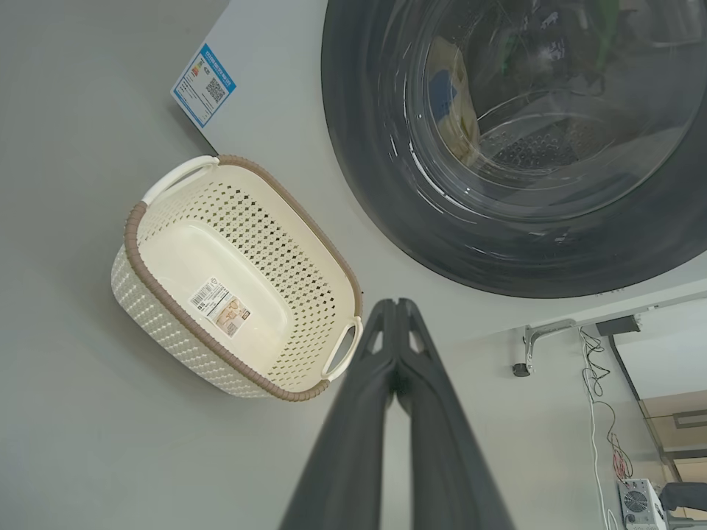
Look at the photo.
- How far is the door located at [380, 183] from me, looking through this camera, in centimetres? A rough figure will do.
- 46 cm
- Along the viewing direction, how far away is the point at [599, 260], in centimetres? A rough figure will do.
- 39 cm
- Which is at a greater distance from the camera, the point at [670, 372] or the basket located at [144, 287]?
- the point at [670, 372]
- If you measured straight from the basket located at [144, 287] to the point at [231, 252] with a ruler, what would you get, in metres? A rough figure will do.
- 0.22 m
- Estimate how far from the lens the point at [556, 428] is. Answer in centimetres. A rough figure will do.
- 137 cm
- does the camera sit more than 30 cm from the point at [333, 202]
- yep
